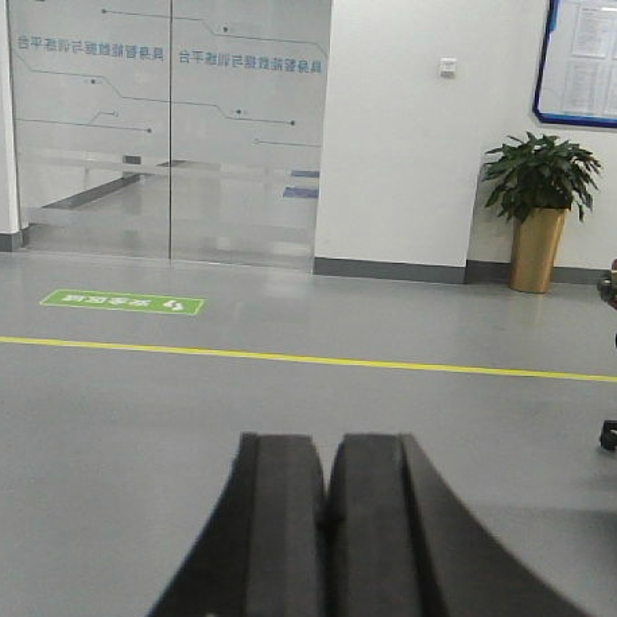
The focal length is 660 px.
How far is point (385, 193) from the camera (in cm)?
414.5
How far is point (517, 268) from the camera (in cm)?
423.7
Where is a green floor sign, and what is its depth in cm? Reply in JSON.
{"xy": [155, 303], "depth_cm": 337.5}
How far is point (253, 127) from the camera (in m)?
4.069
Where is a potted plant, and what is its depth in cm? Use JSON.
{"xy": [540, 174], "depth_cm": 391.9}
